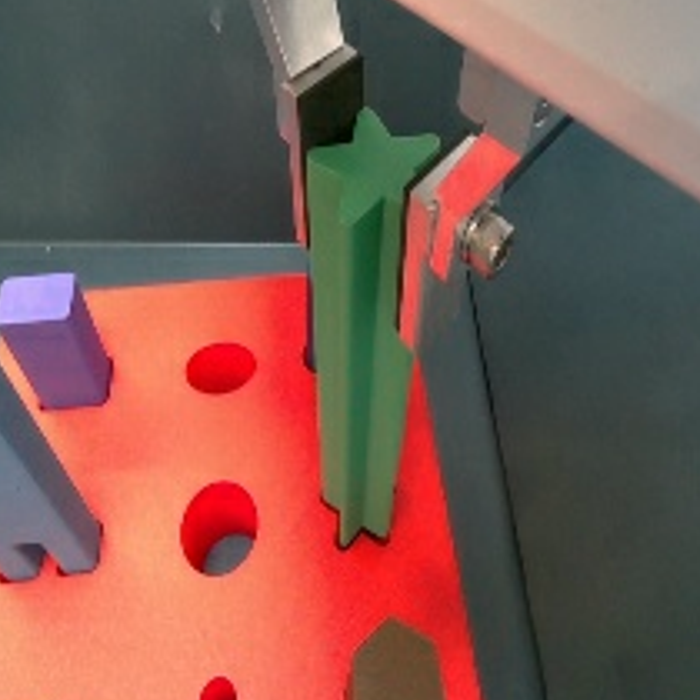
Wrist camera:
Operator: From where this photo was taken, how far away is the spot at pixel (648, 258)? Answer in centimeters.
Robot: roughly 28.5 centimeters
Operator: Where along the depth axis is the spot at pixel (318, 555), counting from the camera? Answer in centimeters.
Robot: roughly 23.7 centimeters
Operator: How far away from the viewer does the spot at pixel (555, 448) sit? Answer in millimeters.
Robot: roughly 290 millimeters
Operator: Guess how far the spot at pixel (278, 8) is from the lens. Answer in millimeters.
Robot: roughly 118 millimeters
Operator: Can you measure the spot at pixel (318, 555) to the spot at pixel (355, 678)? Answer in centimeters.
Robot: roughly 7.2 centimeters
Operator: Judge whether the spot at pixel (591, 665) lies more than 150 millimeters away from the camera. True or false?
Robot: true
